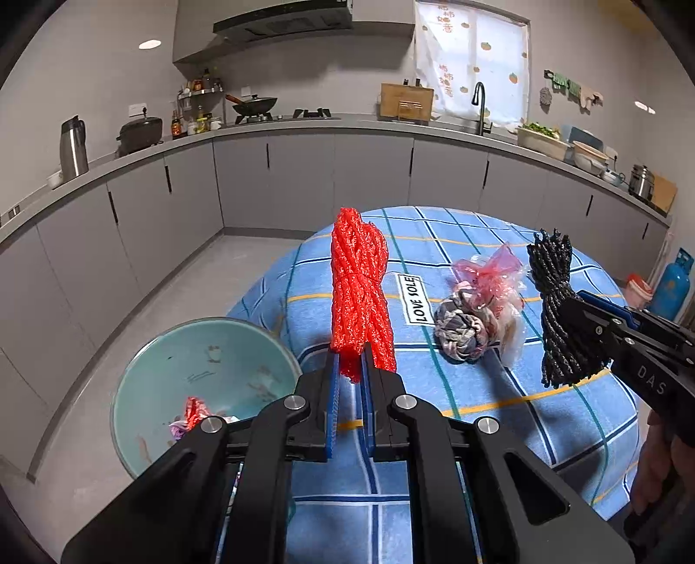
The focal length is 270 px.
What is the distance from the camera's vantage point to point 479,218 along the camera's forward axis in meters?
0.563

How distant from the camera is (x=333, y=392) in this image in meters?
0.086

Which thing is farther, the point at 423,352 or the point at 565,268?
the point at 423,352

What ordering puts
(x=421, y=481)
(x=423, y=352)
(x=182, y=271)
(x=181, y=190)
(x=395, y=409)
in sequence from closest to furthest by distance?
(x=421, y=481)
(x=395, y=409)
(x=423, y=352)
(x=181, y=190)
(x=182, y=271)

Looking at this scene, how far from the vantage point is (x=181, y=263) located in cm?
138.1

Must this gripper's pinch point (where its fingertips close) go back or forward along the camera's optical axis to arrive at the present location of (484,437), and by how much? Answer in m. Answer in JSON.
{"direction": "back", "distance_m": 0.071}

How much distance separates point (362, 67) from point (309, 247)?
182.3cm

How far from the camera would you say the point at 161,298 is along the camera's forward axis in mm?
1214

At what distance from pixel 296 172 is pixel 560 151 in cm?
166.1

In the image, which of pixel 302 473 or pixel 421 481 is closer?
pixel 421 481

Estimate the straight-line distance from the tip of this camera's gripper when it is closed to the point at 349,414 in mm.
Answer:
89

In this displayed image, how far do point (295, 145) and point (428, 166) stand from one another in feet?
2.485

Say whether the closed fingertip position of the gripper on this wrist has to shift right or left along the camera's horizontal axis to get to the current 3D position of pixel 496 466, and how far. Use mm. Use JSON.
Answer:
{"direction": "right", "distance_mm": 38}

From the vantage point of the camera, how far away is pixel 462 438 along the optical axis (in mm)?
67

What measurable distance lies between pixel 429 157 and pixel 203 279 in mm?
1428

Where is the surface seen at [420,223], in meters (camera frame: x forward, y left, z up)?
(0.501, -0.141, 0.120)

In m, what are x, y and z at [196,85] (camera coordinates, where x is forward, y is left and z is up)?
(1.412, 1.197, 1.574)

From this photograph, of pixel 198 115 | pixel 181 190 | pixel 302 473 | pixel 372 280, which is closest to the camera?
pixel 372 280

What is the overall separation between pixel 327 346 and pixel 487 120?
1993 millimetres

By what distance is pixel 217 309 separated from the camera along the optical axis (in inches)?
46.61

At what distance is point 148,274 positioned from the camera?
3.635ft

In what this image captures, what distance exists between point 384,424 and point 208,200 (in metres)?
1.807

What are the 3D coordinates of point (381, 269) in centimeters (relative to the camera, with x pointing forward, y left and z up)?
(16.5, -2.1, 1.0)

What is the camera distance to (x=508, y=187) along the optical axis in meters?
1.269

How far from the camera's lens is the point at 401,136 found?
49.00 inches

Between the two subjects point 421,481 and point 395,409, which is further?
point 395,409

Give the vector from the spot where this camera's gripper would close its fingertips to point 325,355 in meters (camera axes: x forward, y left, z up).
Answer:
(0.106, 0.020, -0.029)
